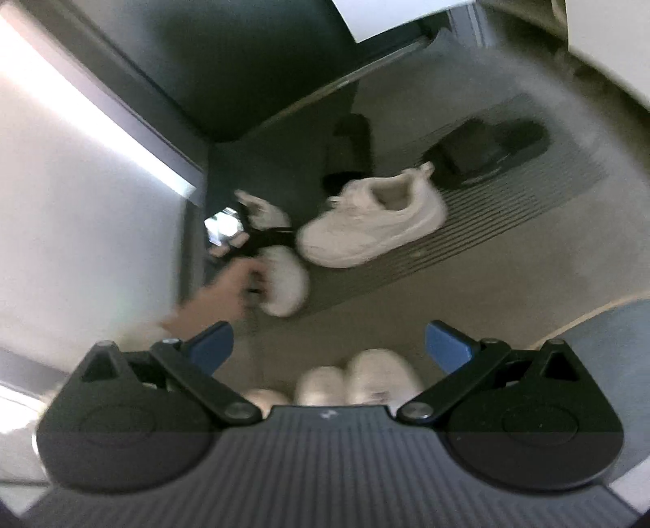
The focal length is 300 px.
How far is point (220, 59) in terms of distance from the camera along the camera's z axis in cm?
77.4

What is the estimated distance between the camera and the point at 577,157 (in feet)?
1.435

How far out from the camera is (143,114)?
27.20 inches

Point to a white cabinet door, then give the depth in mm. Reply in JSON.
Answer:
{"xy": [398, 16], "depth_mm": 599}

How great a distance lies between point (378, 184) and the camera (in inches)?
19.85

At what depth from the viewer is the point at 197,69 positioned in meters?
0.777

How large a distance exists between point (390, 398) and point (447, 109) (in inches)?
25.56

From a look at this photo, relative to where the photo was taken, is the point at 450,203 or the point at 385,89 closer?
the point at 450,203

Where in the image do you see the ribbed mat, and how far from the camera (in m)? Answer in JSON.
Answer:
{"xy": [528, 211], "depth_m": 0.459}

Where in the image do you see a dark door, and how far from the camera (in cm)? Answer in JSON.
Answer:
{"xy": [243, 48], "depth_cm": 76.2}

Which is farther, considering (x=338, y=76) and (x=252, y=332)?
(x=338, y=76)

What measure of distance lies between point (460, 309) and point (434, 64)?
719 mm

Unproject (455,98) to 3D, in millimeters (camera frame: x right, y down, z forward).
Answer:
(314, -397, 646)

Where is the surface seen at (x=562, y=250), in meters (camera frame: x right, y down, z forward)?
(0.390, -0.008, 0.401)

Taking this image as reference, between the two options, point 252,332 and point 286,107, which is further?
point 286,107

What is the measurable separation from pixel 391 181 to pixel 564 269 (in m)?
0.336

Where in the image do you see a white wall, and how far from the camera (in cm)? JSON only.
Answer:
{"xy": [81, 202], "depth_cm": 54.1}

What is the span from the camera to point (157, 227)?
77.6 centimetres

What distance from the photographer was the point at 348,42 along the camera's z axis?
806 millimetres

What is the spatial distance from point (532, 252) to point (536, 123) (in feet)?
0.947

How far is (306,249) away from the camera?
0.595 m
